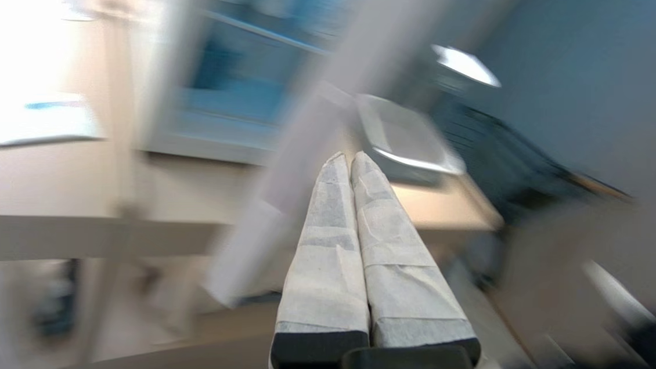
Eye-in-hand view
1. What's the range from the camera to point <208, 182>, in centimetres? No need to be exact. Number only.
59
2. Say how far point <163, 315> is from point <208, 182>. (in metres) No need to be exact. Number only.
0.47
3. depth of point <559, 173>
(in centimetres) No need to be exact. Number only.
190
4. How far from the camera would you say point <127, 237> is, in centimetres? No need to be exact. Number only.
51
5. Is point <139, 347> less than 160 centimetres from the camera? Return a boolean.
true
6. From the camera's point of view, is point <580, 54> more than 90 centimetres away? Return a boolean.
true
